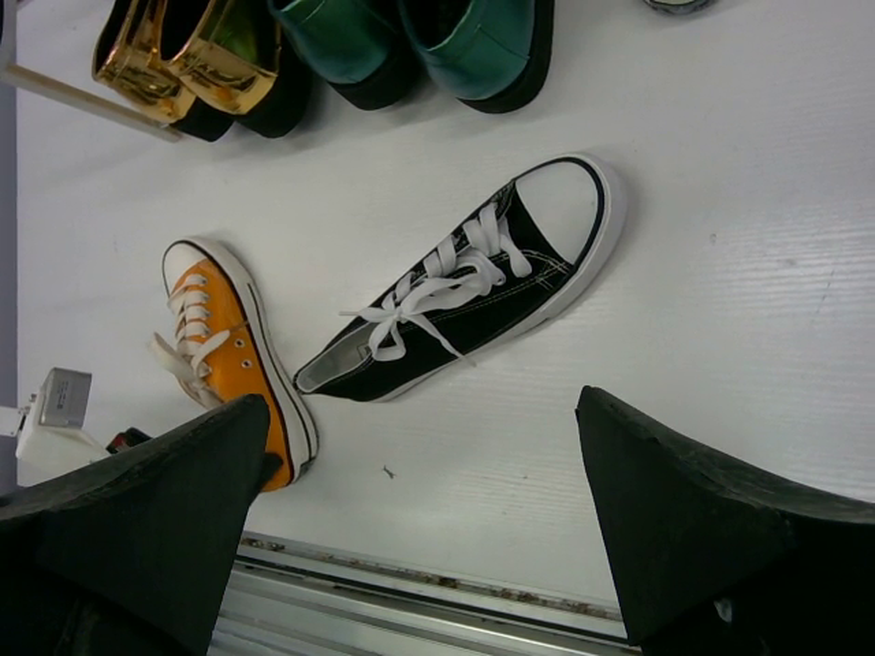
**In standard image coordinates, is the x value of the orange shoe greater than half the image width?**
no

**If a robot asked for the item further right, in the camera's view, chose wrongly, which did it take, the orange shoe or the black sneaker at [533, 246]?**
the orange shoe

**From the camera's view, which way would the black sneaker have to be slid to move it toward the gripper, left or right?**
left

